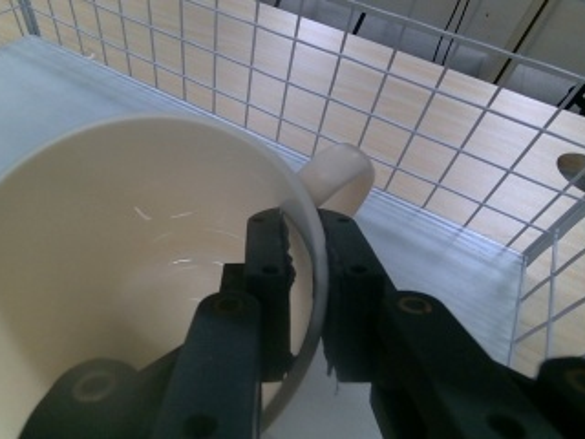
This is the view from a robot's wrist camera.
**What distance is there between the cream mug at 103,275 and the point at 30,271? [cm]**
3.8 centimeters

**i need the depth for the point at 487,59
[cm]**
144.8 centimeters

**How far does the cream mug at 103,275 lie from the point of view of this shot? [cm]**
16.2 centimeters

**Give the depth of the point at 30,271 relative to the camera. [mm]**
126 millimeters

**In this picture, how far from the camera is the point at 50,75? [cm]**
27.9 centimeters

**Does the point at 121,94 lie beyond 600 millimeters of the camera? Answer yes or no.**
no

